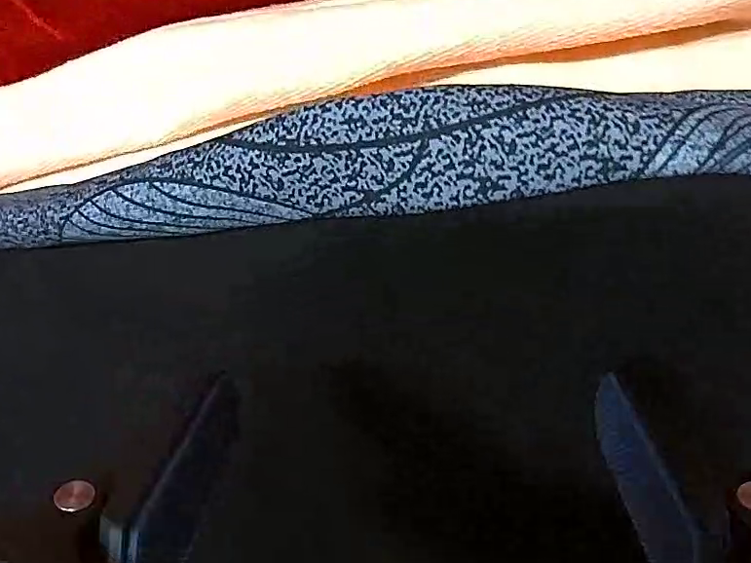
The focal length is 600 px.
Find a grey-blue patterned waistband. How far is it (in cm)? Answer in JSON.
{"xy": [415, 151], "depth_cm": 16.2}
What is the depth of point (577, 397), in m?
0.140
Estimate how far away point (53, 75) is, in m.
0.186
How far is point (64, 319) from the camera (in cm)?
17.1
